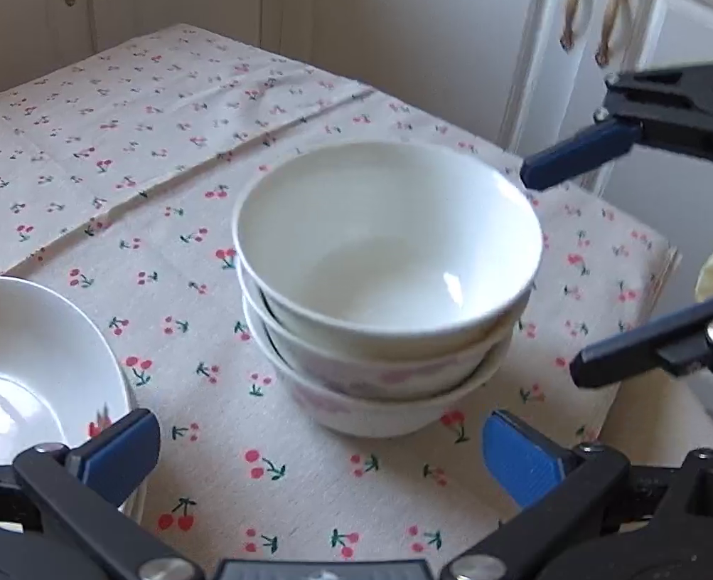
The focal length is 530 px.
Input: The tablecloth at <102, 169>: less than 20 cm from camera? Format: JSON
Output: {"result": false}
